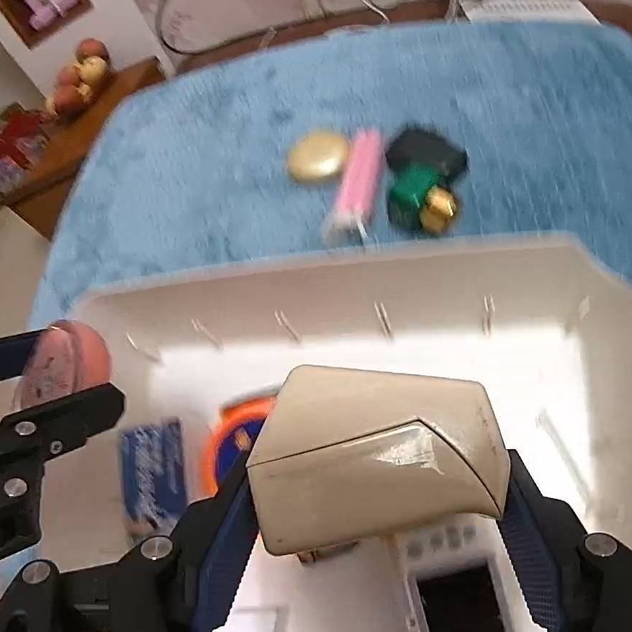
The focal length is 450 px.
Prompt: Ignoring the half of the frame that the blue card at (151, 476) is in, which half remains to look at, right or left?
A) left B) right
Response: B) right

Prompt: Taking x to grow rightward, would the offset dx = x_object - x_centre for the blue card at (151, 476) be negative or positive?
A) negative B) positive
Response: A) negative

